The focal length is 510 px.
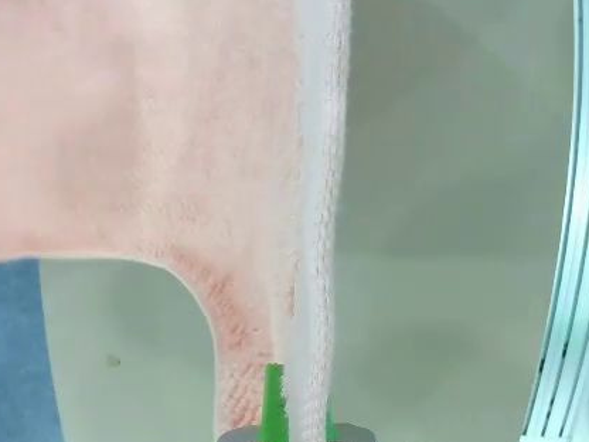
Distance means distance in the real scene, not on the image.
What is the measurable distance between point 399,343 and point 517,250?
6.15 inches

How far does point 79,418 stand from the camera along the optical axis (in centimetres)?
61.4

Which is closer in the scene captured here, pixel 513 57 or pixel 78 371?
pixel 513 57

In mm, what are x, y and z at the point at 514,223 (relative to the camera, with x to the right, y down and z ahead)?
(218, 0, 478)

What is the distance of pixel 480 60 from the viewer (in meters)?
0.458

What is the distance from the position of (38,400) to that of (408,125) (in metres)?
1.846

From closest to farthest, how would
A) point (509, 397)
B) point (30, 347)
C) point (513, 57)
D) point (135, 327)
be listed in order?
1. point (513, 57)
2. point (509, 397)
3. point (135, 327)
4. point (30, 347)

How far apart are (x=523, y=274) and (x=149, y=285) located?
404 millimetres

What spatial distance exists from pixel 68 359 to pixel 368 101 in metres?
0.478

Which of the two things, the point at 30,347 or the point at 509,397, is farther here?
the point at 30,347

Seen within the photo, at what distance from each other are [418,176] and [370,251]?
89mm

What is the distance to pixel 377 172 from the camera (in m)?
0.495

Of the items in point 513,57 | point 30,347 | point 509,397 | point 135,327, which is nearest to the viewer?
point 513,57

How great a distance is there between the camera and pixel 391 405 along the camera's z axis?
534 mm

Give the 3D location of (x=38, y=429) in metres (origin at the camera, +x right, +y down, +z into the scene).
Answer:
(-1.037, 0.824, 1.769)

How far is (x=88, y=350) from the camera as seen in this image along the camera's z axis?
1.938 ft

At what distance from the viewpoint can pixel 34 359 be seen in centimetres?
170.3

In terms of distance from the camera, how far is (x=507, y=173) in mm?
472

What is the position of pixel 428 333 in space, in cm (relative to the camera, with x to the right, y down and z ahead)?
(13.9, 11.6, 51.3)

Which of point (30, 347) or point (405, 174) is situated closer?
point (405, 174)

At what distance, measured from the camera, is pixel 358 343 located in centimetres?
52.8

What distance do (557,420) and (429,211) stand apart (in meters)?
0.420

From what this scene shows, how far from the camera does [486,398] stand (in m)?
0.514
